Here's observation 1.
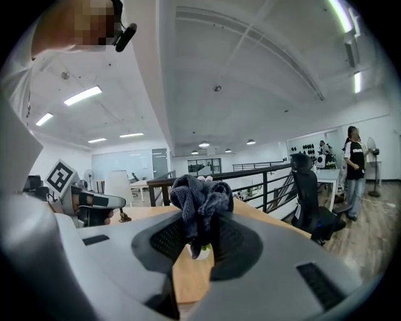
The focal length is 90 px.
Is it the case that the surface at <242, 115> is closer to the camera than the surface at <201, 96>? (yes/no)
No
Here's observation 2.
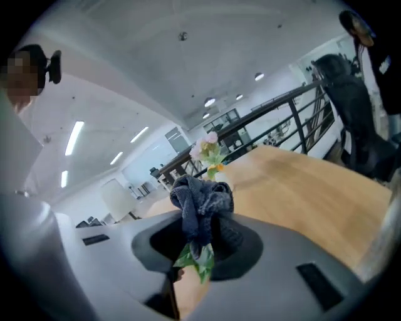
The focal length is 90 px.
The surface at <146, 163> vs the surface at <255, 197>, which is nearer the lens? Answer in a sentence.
For the surface at <146, 163> versus the surface at <255, 197>, closer to the camera is the surface at <255, 197>.
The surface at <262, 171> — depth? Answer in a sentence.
The surface at <262, 171> lies at roughly 0.4 meters from the camera.
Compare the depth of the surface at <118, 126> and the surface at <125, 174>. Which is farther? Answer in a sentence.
Given the surface at <118, 126> and the surface at <125, 174>, the farther one from the lens is the surface at <125, 174>.
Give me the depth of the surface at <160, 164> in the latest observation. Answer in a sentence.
The surface at <160, 164> in the latest observation sits 5.6 meters from the camera.
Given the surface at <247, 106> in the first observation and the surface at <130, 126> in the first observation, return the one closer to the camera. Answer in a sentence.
Looking at the surface at <247, 106> in the first observation and the surface at <130, 126> in the first observation, the camera sits closer to the surface at <247, 106> in the first observation.
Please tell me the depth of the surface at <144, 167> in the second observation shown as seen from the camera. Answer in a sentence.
The photo places the surface at <144, 167> in the second observation shown at a depth of 5.6 meters.
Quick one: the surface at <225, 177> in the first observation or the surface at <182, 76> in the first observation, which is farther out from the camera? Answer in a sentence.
Seen from the camera, of the surface at <182, 76> in the first observation and the surface at <225, 177> in the first observation the further one is the surface at <182, 76> in the first observation.
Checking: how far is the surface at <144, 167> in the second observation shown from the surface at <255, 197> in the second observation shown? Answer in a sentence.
The Euclidean distance from the surface at <144, 167> in the second observation shown to the surface at <255, 197> in the second observation shown measures 6.5 meters.
